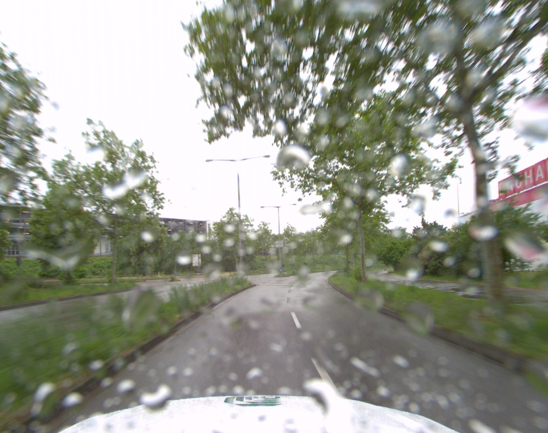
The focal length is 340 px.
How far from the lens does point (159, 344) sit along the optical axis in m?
6.46

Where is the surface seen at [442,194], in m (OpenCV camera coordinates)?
(10.41, -1.23, 22.92)

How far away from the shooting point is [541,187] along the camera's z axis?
129 ft

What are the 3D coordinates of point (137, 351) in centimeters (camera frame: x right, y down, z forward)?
(-236, 227, 548)

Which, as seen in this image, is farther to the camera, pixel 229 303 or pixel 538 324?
pixel 229 303

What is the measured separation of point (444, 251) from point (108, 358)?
1125 inches

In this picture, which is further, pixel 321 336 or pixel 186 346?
pixel 321 336

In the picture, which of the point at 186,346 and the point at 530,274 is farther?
the point at 530,274

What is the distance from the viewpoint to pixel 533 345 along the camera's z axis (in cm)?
578

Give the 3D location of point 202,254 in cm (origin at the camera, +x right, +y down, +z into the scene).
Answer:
(-1450, 758, 6705)

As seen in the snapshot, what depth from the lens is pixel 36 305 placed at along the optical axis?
45.2ft

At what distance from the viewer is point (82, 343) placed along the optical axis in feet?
14.1

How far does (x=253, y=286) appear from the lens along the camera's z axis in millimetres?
26199

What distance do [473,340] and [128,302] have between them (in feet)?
27.9

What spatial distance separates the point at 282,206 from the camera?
50.1m

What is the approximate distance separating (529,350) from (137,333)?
655cm

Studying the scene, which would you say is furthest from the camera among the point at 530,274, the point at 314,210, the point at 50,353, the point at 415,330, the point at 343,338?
the point at 314,210

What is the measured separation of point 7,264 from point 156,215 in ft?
207

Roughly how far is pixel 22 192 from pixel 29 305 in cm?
508

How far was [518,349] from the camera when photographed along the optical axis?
18.5 feet

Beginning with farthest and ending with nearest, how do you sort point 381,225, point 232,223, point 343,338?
point 232,223 > point 381,225 > point 343,338

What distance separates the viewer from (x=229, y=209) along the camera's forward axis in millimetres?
56455

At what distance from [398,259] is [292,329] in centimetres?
4254
